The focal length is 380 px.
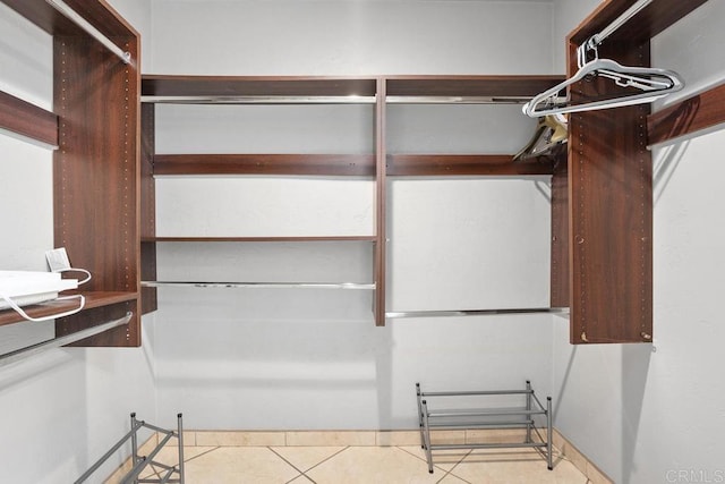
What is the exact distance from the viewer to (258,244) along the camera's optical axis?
6.66 feet

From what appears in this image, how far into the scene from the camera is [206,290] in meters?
2.04

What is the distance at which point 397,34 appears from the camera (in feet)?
6.67

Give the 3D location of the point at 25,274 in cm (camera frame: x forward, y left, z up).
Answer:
(102, 91, -9)

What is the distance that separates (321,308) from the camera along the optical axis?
6.72ft

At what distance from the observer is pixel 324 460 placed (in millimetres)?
1910

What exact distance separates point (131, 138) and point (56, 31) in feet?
1.48

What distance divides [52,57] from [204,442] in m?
1.88

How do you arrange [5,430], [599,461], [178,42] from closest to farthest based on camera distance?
[5,430] → [599,461] → [178,42]

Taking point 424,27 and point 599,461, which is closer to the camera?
point 599,461

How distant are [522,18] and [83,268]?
2.38 metres

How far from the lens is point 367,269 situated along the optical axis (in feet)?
6.70

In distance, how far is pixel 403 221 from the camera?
6.72ft

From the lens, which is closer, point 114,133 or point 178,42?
point 114,133

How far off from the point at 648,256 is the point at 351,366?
143 cm

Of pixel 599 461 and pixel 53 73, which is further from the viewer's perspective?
pixel 599 461

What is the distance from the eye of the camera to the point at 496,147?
2.04m

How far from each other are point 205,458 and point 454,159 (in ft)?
6.59

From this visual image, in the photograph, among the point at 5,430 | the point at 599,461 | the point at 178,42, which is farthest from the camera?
the point at 178,42

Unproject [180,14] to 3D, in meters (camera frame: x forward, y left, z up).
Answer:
(2.00, 0.96, 1.20)

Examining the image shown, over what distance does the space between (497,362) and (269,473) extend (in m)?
1.29

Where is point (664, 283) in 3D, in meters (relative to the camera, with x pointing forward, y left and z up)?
(1.35, -1.07, -0.15)

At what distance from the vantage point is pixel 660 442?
1372mm
